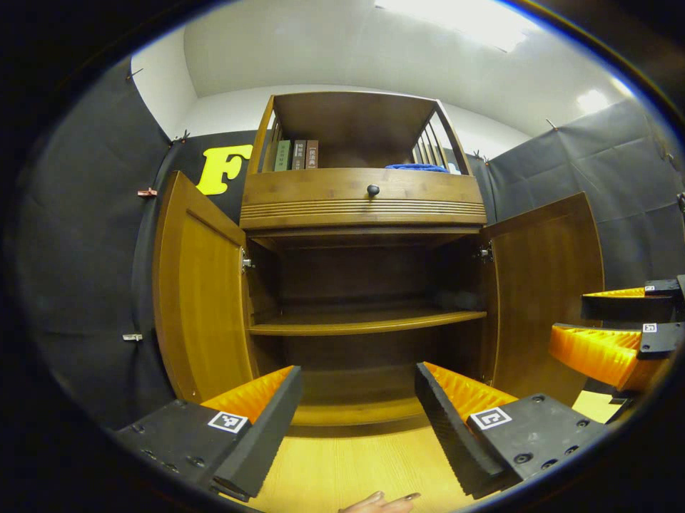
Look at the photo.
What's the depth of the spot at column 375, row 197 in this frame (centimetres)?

Roughly 46.6 centimetres.

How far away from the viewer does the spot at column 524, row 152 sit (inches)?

Roughly 35.5 inches.

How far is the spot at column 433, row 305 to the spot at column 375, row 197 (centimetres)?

Roughly 45.9 centimetres.

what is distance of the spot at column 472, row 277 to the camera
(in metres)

Roughly 0.520 metres.

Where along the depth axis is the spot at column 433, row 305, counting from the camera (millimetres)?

Roughly 694 millimetres.

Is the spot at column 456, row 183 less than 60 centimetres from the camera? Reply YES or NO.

YES.

